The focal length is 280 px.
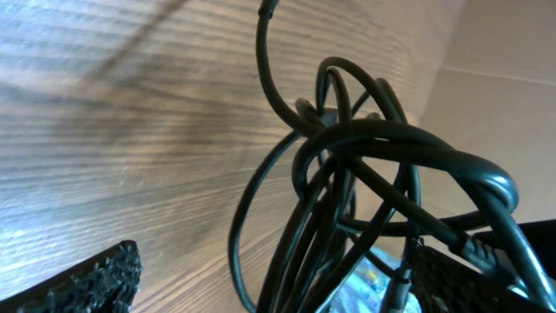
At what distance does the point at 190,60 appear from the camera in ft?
0.613

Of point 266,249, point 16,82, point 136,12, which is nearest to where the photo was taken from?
point 16,82

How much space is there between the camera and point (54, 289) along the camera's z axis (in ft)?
0.197

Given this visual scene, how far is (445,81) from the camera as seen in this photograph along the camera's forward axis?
2.617 ft

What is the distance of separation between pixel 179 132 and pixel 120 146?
1.60 inches

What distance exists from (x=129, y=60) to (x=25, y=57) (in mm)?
45

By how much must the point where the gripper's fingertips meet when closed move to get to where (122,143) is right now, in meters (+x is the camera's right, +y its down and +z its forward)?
(-0.094, -0.042, 0.075)

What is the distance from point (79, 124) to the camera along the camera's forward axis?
0.149 meters

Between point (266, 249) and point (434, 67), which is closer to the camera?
point (266, 249)

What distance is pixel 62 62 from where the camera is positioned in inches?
5.28

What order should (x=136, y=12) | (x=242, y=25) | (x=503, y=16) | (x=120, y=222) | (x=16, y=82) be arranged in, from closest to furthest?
1. (x=16, y=82)
2. (x=136, y=12)
3. (x=120, y=222)
4. (x=242, y=25)
5. (x=503, y=16)

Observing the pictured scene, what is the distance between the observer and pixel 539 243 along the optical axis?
0.527ft

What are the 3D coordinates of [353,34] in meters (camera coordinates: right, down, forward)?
(0.091, -0.150, 0.345)

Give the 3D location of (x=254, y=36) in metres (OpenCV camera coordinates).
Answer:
(-0.019, -0.095, 0.224)

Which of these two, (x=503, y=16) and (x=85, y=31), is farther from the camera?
(x=503, y=16)

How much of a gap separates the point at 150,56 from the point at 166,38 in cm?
1.5

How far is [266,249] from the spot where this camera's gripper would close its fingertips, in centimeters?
28.2

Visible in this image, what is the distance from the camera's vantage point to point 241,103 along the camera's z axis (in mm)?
237

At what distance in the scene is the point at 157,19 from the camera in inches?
6.35

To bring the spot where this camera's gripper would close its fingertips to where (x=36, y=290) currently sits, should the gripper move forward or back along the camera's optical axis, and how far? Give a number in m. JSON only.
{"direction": "back", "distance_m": 0.036}

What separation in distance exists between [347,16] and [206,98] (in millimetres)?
209

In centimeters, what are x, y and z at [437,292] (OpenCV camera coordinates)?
(4.6, 3.9, 8.1)

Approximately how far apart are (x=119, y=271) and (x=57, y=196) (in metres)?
0.103

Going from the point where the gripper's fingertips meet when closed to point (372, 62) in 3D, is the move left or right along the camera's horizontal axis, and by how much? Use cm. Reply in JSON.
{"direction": "right", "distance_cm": 14.0}

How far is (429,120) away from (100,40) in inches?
34.40

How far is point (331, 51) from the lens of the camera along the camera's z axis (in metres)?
0.320

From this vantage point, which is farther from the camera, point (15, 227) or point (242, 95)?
point (242, 95)
